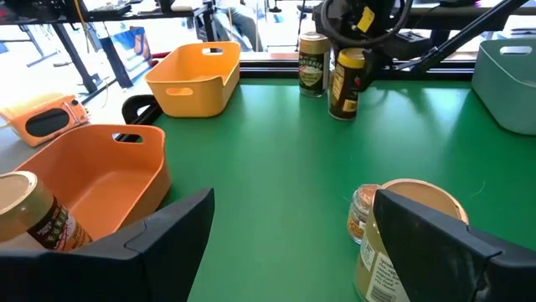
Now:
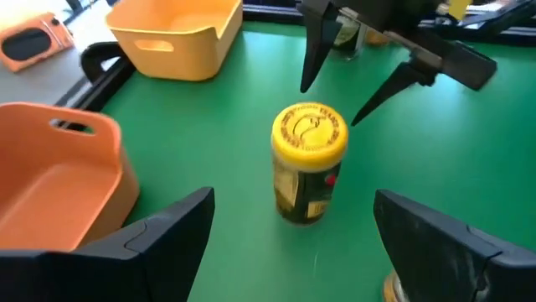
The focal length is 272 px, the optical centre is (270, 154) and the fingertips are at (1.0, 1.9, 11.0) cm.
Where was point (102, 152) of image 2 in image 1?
[147, 156]
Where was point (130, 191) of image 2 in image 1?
[164, 184]
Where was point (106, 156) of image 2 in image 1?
[150, 159]
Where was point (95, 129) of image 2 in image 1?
[145, 137]
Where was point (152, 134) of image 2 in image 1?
[177, 152]
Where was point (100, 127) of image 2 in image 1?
[150, 134]
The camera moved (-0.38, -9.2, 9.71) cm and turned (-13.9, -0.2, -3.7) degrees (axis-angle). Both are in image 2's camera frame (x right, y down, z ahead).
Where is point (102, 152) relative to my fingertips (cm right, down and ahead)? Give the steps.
Match in image 1: (147, 156)
Lens distortion: small
Without the rotation = (147, 156) rotated by (13.9, 0.2, 3.7) degrees = (147, 81)
Disparity in y = 81 - 152 = -71 px
Pixels from centre = 81 - 154 = -73 px
Depth = (focal length · move down - pixels from centre · move ahead) / disparity = (272 · (-9.2) - (-73) · 9.71) / (-71) = (-2502.4 - (-708.83)) / (-71) = -1793.57 / (-71) = 25.3 cm
Right of the camera = (x - centre x) · depth / focal length = (102 - 270) · 25.3 / 272 = -15.6 cm
Down from the camera = (y - centre y) · depth / focal length = (152 - 154) · 25.3 / 272 = -0.2 cm
From the fingertips = (right, down, depth) - fingertips = (-15.6, -0.2, 25.3) - (1.0, 1.9, 11.0) = (-16.6, -2.1, 14.3) cm
Between the fingers? no
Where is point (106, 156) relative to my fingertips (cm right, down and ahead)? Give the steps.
Match in image 1: (150, 159)
Lens distortion: small
Without the rotation = (150, 159) rotated by (13.9, 0.2, 3.7) degrees = (150, 84)
Disparity in y = 84 - 156 = -72 px
Pixels from centre = 84 - 154 = -70 px
Depth = (focal length · move down - pixels from centre · move ahead) / disparity = (272 · (-9.2) - (-70) · 9.71) / (-72) = (-2502.4 - (-679.7)) / (-72) = -1822.7 / (-72) = 25.3 cm
Right of the camera = (x - centre x) · depth / focal length = (106 - 270) · 25.3 / 272 = -15.3 cm
Down from the camera = (y - centre y) · depth / focal length = (156 - 154) · 25.3 / 272 = 0.2 cm
From the fingertips = (right, down, depth) - fingertips = (-15.3, 0.2, 25.3) - (1.0, 1.9, 11.0) = (-16.3, -1.7, 14.3) cm
Between the fingers? no
